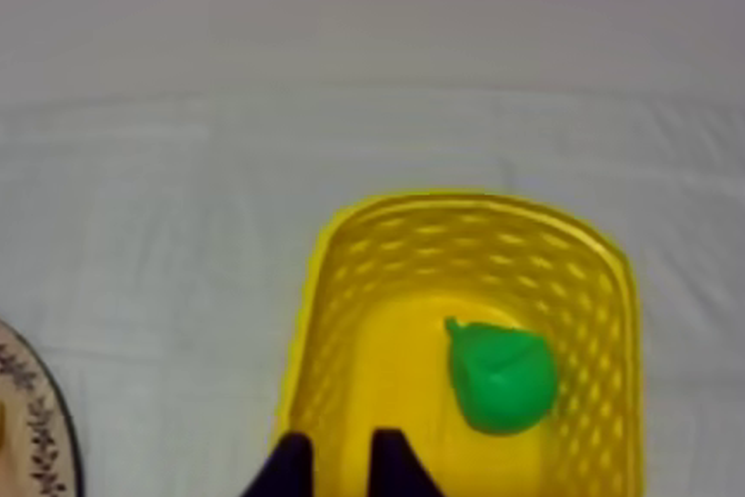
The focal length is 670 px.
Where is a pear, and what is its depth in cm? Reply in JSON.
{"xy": [500, 373], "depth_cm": 37.3}
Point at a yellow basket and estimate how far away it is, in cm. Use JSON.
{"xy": [457, 207], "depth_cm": 37.1}
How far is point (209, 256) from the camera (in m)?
0.468
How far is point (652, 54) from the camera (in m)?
0.503
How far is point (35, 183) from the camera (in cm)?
50.0
